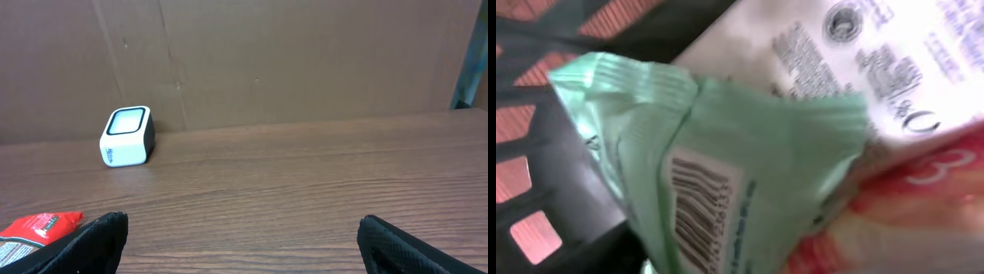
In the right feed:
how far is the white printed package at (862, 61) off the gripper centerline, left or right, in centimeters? right 2.9 cm
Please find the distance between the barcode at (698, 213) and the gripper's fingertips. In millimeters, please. 39 mm
